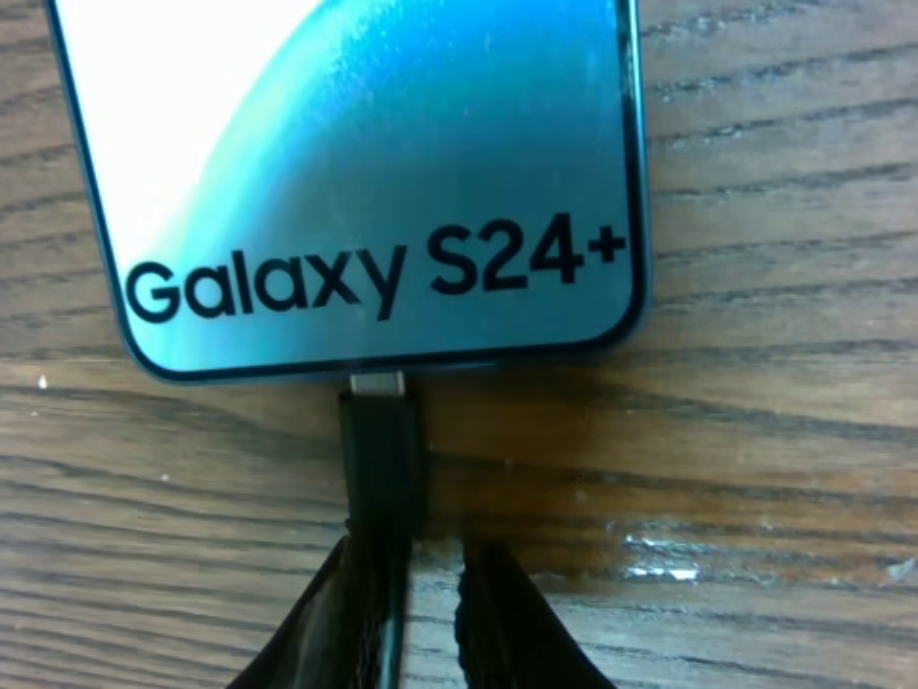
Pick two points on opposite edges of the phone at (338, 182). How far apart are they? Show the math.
Actual span ≈ 7.5 cm
Endpoints: (88, 192), (644, 170)
Span in the image = sqrt((644 - 88)^2 + (192 - 170)^2) = 556 px
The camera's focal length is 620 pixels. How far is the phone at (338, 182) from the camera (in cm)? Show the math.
Depth = focal length * actual span / span in the image = 620 * 7.5 / 556 = 8.4 cm
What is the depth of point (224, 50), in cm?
8.0
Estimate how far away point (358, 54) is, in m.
0.077
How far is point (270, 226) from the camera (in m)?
0.084
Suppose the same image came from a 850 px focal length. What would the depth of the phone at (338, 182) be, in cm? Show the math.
Depth = focal length * actual span / span in the image = 850 * 7.5 / 556 = 11.5 cm
